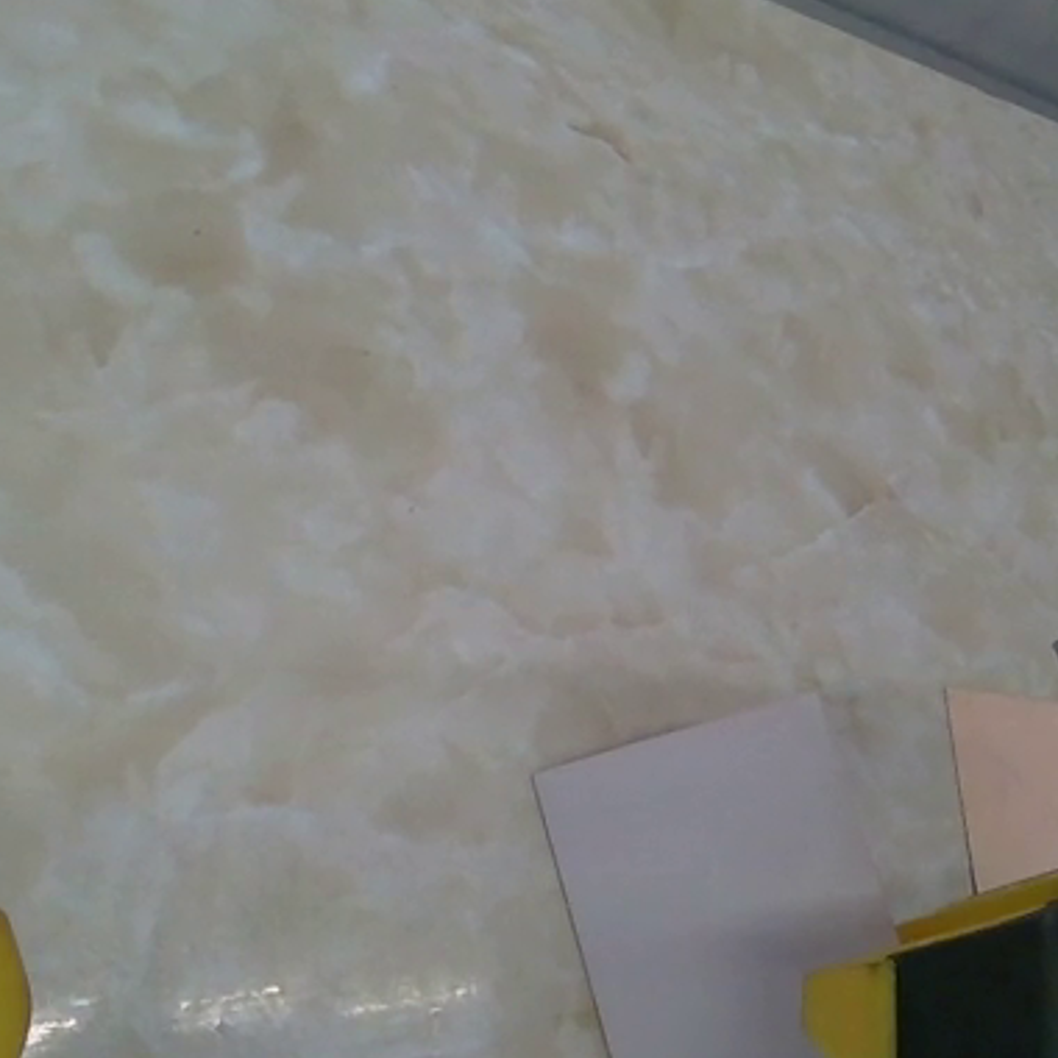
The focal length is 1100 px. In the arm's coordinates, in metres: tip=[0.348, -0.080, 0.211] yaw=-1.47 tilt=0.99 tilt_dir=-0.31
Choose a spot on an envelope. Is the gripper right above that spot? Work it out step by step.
Envelope: at (1037, 772)
Going straight down, the gripper lands at: (125, 1020)
Gap right in the image ≈ 0.327 m
Gap up in the image ≈ 0.097 m
Image right, in the arm's axes = (cos(yaw), sin(yaw)) = (cos(-1.47), sin(-1.47)) = (0.101, -0.995)
Image up, in the arm's axes = (-sin(yaw), cos(yaw)) = (0.995, 0.101)
Move = gap right * image right + gap up * image up = 0.327 * (0.101, -0.995) + 0.097 * (0.995, 0.101) = (0.130, -0.316) m
Goal = tip + move = (0.348, -0.080) + (0.130, -0.316) = (0.478, -0.396) m
Length of the move = sqrt(0.130^2 + (-0.316)^2) = 0.342 m
Lined up (within 0.02 m)? 0.342 >= 0.02, so no
